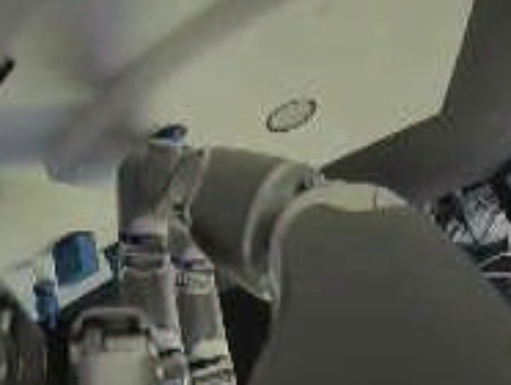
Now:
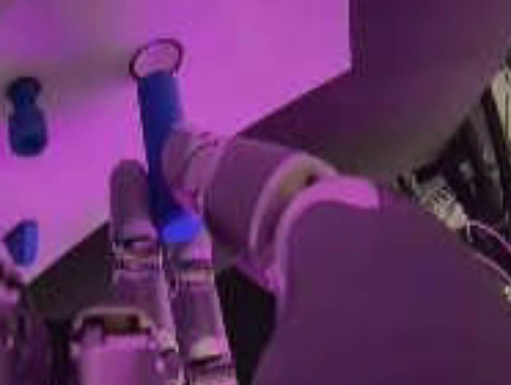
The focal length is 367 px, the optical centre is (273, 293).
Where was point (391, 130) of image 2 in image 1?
[457, 156]
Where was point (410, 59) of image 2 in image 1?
[490, 103]
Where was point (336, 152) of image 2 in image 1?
[399, 175]
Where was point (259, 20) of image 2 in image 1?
[379, 78]
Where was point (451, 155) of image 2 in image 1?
[502, 172]
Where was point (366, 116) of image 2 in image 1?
[440, 147]
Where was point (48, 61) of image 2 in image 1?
[197, 110]
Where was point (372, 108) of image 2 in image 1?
[446, 141]
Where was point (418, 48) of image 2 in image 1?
[500, 95]
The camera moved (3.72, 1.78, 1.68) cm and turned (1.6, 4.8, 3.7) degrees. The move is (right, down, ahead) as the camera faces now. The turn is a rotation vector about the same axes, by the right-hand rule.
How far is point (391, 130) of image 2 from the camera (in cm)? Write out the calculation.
Same point in image 1: (457, 156)
Lens distortion: too large to triangulate
Depth ≈ 36.7 cm
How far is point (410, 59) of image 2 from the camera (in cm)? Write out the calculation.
Same point in image 1: (490, 103)
Lens distortion: too large to triangulate
Depth ≈ 23.7 cm
